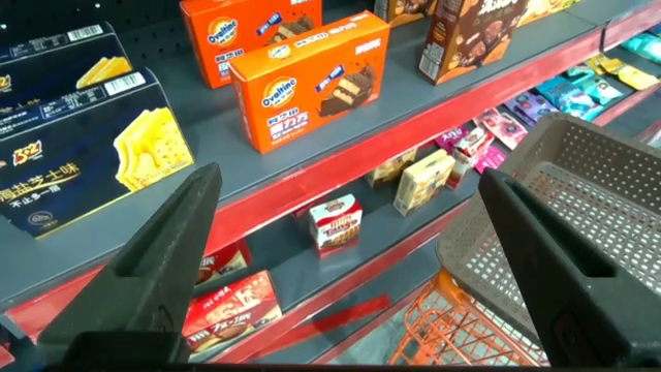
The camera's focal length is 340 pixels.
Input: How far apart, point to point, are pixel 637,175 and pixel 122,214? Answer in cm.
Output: 67.0
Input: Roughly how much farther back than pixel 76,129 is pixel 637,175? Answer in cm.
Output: 21.5
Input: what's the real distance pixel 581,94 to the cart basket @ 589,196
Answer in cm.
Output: 76.8
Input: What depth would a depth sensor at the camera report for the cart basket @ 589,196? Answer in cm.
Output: 51.5
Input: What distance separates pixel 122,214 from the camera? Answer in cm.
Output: 32.7
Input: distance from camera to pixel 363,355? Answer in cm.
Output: 115.3
